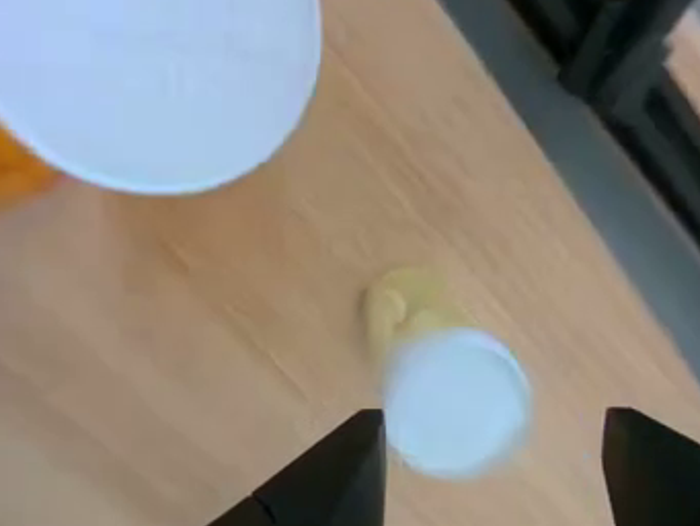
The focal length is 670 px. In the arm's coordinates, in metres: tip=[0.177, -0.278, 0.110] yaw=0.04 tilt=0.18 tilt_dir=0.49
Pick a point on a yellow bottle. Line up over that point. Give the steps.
Yellow bottle: pixel (452, 399)
Spot straight below the gripper: (497, 424)
Error right in the image ≈ -0.008 m
Error up in the image ≈ 0.005 m
Image right, in the arm's axes = (cos(yaw), sin(yaw)) = (cos(0.04), sin(0.04)) = (0.999, 0.040)
Image up, in the arm's axes = (-sin(yaw), cos(yaw)) = (-0.040, 0.999)
Move = error right * image right + error up * image up = -0.008 * (0.999, 0.040) + 0.005 * (-0.040, 0.999) = (-0.008, 0.005) m
New position = tip + move = (0.177, -0.278) + (-0.008, 0.005) = (0.169, -0.273) m
Distance to move = sqrt((-0.008)^2 + 0.005^2) = 0.009 m
Lined up before moving (within 0.02 m)? 0.009 < 0.02, so yes
